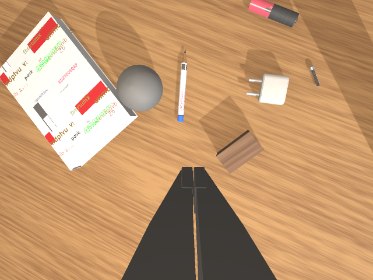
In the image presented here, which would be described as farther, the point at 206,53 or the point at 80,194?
the point at 80,194

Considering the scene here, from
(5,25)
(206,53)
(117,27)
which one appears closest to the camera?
(206,53)

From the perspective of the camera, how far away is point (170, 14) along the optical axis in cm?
34.6

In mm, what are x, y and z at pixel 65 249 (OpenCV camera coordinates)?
(-232, 209, 434)

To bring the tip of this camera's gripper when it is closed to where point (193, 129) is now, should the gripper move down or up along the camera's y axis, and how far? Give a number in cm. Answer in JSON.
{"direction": "up", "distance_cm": 4.0}

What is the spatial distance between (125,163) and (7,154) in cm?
24.2

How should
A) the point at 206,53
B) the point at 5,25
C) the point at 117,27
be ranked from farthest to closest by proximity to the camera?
the point at 5,25 → the point at 117,27 → the point at 206,53

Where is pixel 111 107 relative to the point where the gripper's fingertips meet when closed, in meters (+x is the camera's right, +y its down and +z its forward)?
(-0.119, -0.074, 0.212)

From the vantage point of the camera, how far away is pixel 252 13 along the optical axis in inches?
12.73

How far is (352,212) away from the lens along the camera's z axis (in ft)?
1.077

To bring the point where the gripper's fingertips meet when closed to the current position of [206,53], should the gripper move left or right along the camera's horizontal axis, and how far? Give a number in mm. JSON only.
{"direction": "right", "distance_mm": 26}

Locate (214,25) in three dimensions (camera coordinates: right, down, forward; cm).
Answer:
(4.2, -16.9, 33.5)

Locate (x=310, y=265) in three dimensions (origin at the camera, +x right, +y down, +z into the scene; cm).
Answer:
(19.0, 19.3, 34.9)

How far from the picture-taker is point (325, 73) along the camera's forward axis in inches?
12.38

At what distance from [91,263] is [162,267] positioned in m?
0.436

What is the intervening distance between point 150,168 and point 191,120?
4.18 inches

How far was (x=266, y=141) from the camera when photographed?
1.116 ft

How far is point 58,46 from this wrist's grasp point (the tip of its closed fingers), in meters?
0.344

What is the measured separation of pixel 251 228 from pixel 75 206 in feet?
1.031

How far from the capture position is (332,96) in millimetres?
316

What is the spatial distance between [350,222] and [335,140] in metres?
0.125

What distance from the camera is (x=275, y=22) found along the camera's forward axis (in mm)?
319

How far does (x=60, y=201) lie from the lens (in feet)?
1.391

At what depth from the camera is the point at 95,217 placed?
0.413 meters

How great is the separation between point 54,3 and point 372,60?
492 mm

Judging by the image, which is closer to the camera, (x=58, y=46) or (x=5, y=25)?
(x=58, y=46)
